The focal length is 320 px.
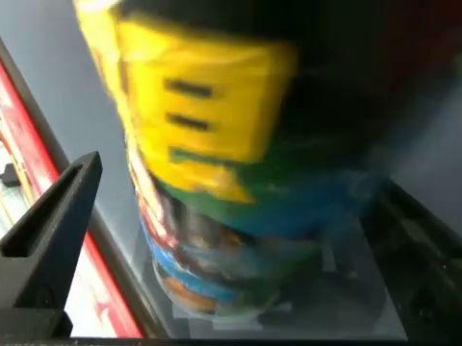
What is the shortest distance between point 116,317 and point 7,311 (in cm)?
9.6

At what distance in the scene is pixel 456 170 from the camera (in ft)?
0.663

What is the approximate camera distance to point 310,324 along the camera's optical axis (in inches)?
5.61

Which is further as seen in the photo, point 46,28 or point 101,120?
point 46,28

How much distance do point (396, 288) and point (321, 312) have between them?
61mm

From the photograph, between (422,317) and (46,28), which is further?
(46,28)

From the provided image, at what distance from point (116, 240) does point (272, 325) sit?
0.086 m

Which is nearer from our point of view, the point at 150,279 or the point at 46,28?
the point at 150,279

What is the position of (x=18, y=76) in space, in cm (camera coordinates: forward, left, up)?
(22.7, 16.4, 7.5)

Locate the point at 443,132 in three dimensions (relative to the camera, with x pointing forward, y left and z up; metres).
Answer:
(0.218, -0.138, 0.027)

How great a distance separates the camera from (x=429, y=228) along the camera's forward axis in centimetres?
8.8

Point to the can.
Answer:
(212, 144)

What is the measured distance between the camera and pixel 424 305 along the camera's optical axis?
0.269ft

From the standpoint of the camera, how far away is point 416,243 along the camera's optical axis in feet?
0.276

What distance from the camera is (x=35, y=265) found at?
0.067 m

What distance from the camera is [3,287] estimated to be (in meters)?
0.061

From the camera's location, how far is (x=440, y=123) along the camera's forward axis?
222 mm

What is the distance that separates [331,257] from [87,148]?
0.154m
